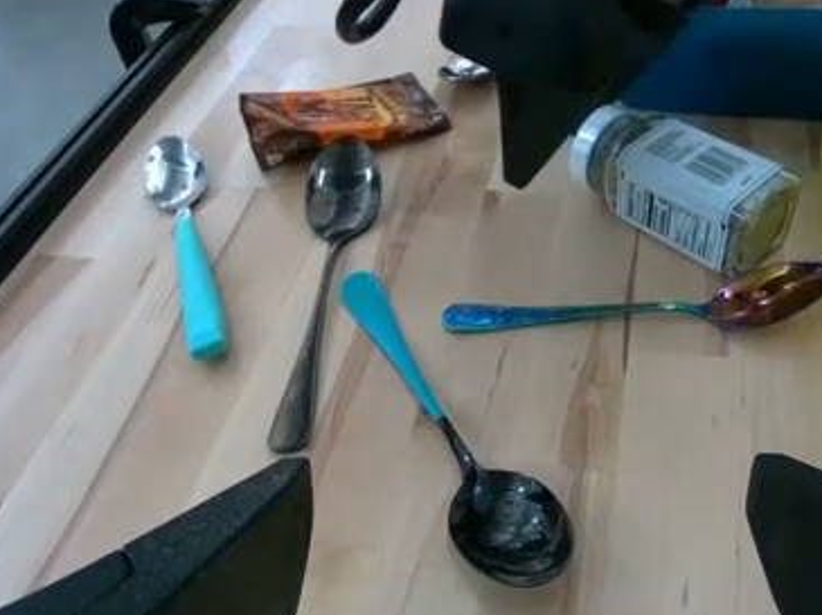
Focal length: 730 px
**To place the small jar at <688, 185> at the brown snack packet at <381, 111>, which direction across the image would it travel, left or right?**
left

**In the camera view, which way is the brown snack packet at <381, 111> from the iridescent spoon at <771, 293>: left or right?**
left

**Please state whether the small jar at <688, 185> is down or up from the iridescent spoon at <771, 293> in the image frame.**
up

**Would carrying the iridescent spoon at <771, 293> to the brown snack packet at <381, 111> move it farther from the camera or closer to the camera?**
farther

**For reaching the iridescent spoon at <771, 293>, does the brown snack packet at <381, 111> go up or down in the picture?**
down

